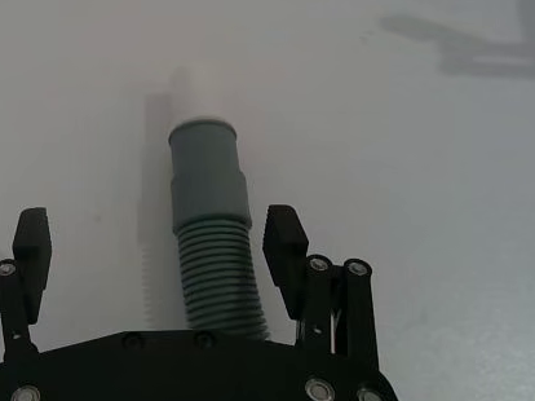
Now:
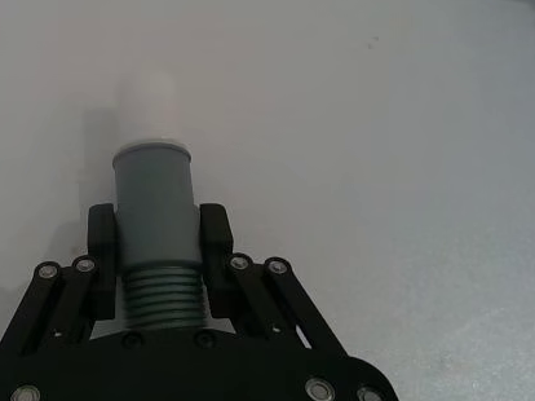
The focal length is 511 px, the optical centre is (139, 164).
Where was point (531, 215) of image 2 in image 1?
[508, 193]
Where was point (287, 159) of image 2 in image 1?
[283, 144]
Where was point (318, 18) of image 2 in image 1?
[315, 18]
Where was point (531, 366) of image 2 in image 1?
[501, 326]
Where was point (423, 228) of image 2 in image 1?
[406, 204]
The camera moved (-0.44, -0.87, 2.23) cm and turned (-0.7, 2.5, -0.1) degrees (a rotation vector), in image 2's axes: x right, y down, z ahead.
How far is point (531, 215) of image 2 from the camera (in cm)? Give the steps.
Match in image 1: (508, 193)
Lens distortion: too large to triangulate
Estimated depth ≈ 17.3 cm
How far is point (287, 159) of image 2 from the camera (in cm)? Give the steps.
Match in image 1: (283, 144)
Lens distortion: small
Without the rotation = (283, 144) rotated by (0.7, -2.5, 0.1) degrees = (259, 138)
Parallax in x = 259 - 287 = -28 px
Pixels from centre = 259 - 139 = 120 px
Depth = (focal length · move right - pixels from centre · move ahead) / parallax = (511 · (-0.44) - 120 · 2.23) / (-28) = (-224.84 - 267.6) / (-28) = -492.44 / (-28) = 17.6 cm
